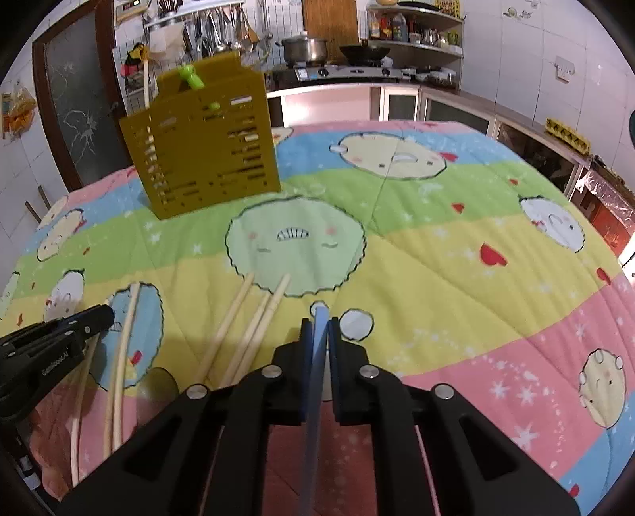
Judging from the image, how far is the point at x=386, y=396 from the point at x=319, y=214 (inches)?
Close to 6.8 inches.

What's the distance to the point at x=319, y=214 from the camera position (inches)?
Roughly 8.4 inches from the viewpoint.

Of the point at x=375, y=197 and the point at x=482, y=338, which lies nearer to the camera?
The closer one is the point at x=482, y=338.

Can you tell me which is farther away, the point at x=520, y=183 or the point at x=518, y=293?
The point at x=520, y=183 lies farther out.

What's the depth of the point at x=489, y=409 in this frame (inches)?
Depth: 3.7 inches.

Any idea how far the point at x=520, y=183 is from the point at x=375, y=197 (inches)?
8.6 inches or so.

